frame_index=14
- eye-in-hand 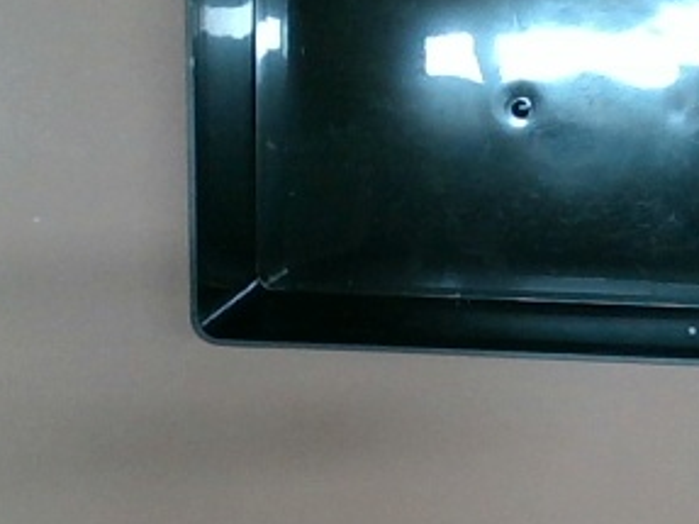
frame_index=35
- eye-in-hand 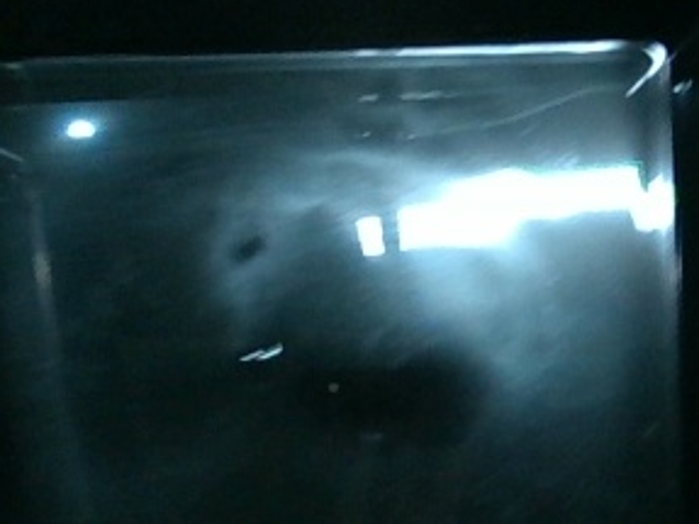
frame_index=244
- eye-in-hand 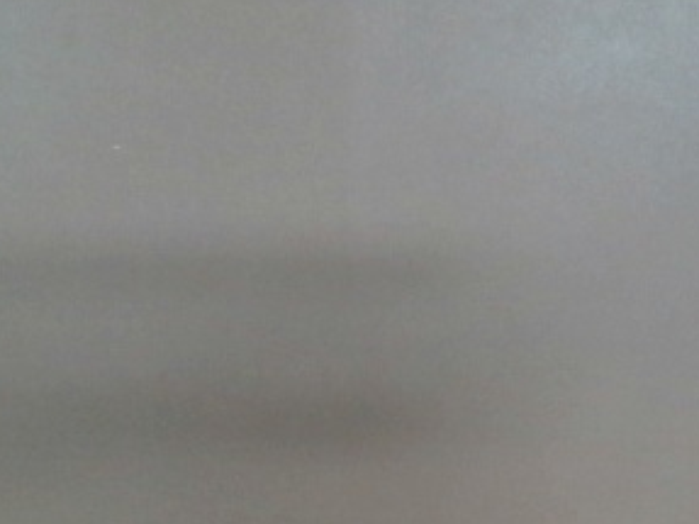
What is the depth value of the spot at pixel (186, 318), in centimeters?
Looks like 64.3 centimeters.

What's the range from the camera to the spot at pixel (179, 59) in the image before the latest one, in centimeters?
About 35.4 centimeters from the camera.

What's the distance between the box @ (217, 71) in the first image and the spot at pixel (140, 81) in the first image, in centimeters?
approx 7.3 centimeters

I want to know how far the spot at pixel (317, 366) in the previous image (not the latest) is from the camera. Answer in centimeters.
34.5 centimeters.

